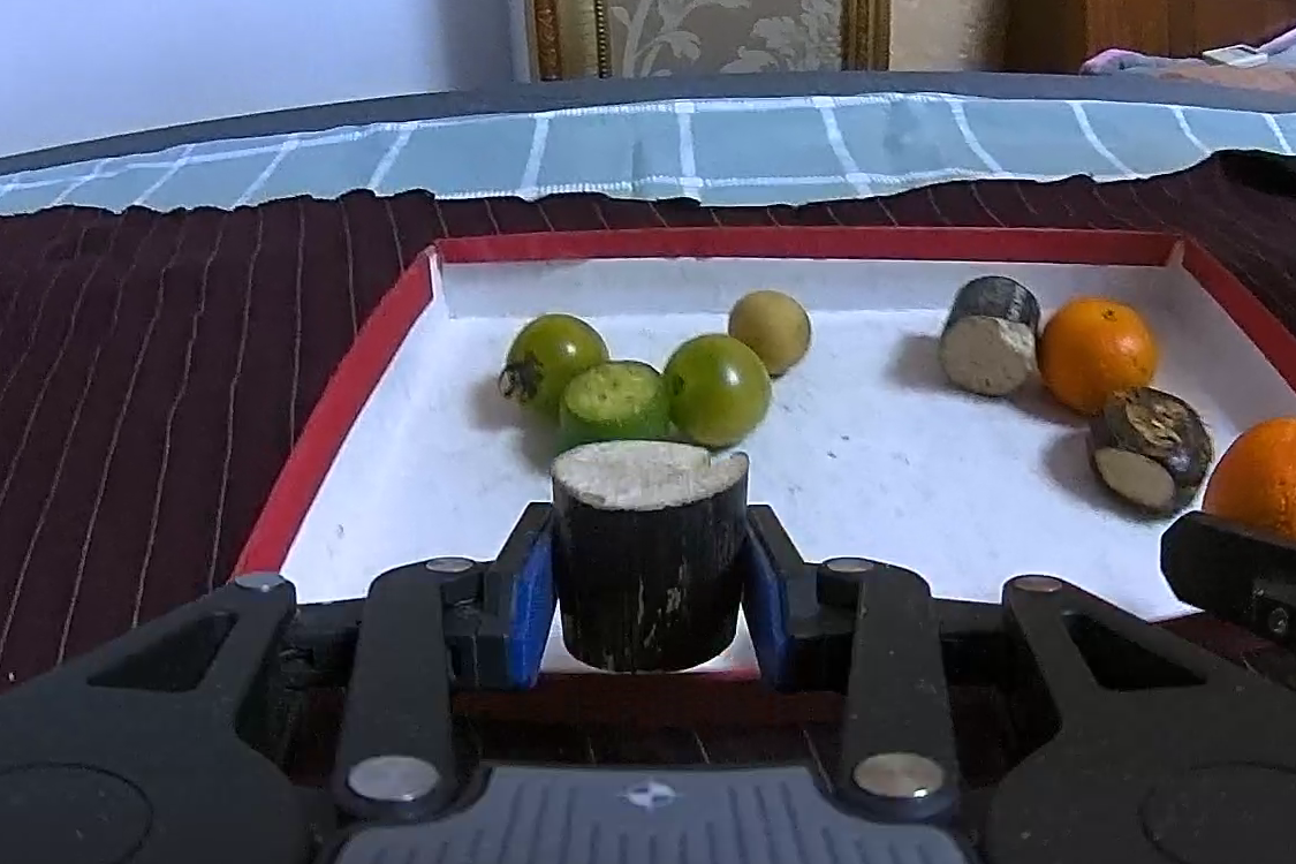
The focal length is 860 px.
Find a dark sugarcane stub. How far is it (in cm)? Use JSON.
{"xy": [649, 556], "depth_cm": 12.6}
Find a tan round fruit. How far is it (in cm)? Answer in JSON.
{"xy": [770, 332], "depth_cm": 28.8}
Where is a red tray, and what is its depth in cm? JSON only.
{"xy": [335, 393], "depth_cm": 24.7}
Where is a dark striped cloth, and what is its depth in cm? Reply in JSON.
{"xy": [24, 427], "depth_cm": 28.8}
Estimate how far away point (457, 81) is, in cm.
90.7
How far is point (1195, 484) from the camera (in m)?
0.215
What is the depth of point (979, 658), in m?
0.090
